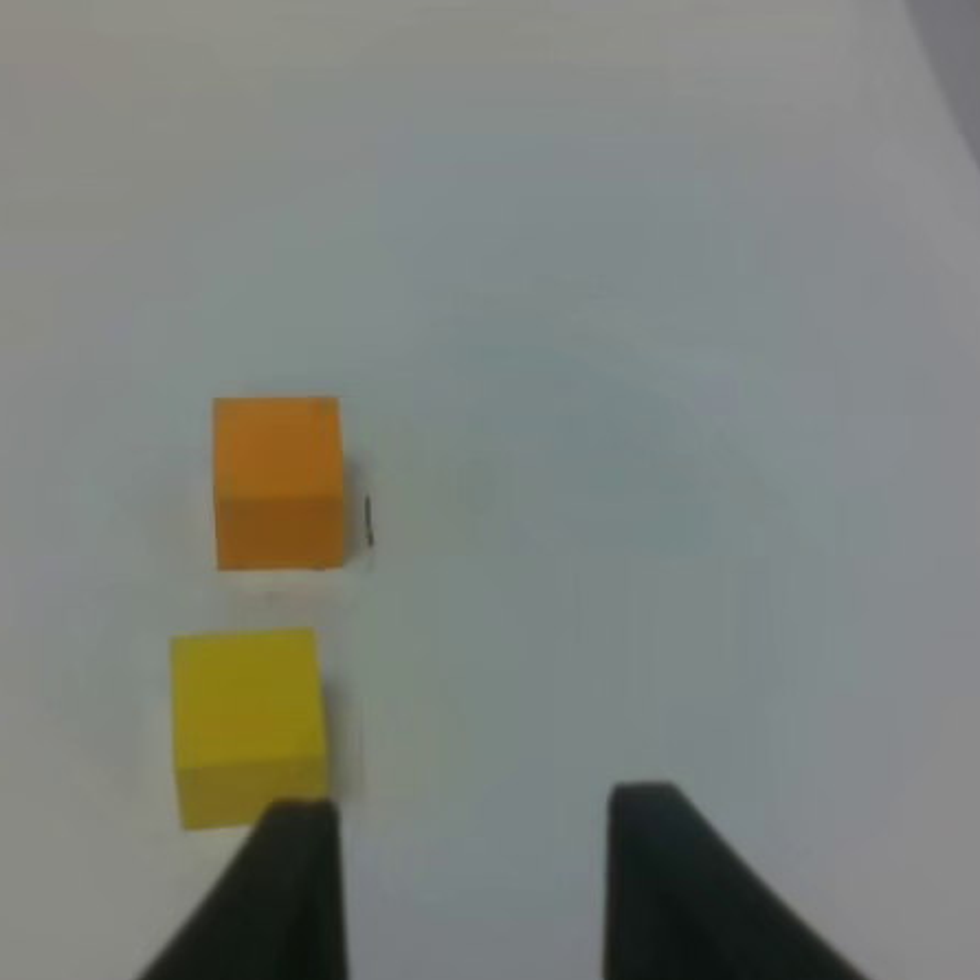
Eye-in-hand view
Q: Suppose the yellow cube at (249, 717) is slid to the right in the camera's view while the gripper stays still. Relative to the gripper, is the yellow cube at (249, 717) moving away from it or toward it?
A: toward it
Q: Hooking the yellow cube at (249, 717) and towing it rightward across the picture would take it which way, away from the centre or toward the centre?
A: toward the centre
